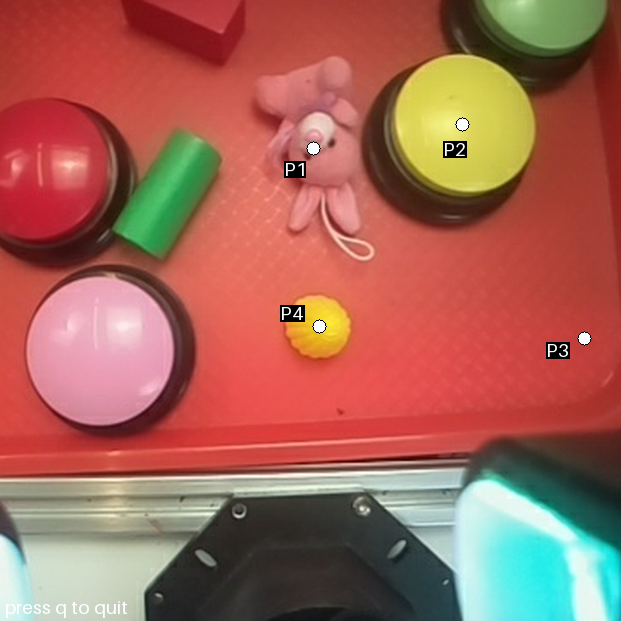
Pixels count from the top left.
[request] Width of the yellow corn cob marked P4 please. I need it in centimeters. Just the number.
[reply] 3.2
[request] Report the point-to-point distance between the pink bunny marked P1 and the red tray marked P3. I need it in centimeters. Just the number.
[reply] 18.1
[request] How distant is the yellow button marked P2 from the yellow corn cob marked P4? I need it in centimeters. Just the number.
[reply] 12.0
